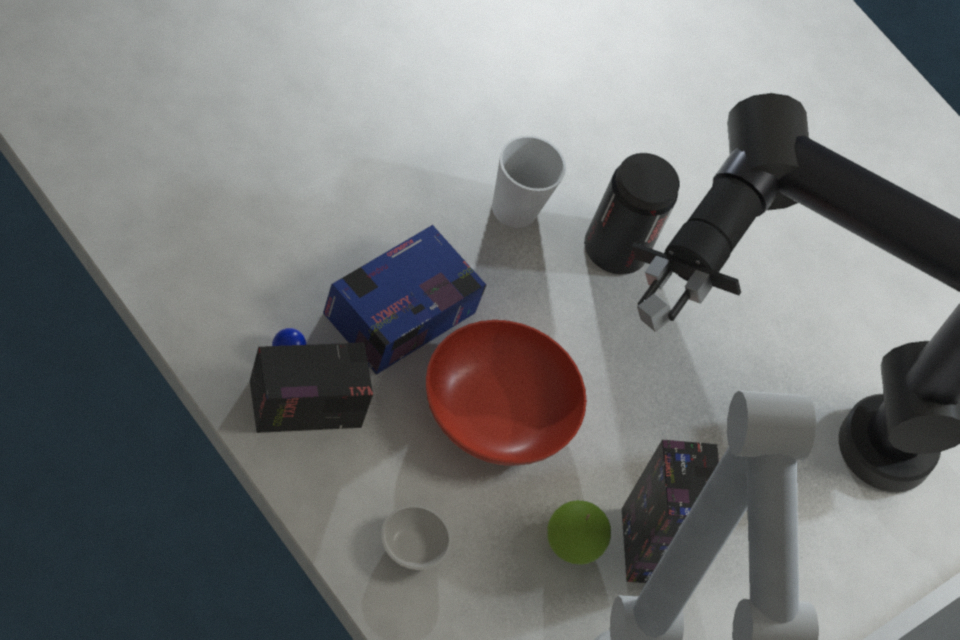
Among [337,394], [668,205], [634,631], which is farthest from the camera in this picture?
[668,205]

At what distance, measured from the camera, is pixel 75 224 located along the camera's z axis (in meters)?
2.600

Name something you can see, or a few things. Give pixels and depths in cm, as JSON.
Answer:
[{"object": "bowl", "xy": [505, 392], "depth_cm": 260.1}, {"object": "cup", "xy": [526, 179], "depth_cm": 274.3}]

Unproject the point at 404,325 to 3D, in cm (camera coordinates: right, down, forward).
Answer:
(-8.6, 0.6, 254.7)

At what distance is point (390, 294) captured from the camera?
100.98 inches

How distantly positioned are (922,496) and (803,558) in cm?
18.5

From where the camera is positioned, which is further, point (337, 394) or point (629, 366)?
point (629, 366)

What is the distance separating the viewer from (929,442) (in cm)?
256.4

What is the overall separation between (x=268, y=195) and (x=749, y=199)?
591mm

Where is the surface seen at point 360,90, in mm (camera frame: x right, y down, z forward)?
(-150, -287, 2795)

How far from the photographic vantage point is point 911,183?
9.549ft

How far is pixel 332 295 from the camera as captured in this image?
256.7 centimetres

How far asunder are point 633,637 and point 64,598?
1292 mm

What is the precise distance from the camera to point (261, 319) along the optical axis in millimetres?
2586

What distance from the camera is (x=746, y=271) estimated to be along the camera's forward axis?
277.6 centimetres

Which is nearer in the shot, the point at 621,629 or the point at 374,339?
the point at 621,629

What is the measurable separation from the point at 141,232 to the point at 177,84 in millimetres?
226

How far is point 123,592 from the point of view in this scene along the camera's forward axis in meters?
3.361
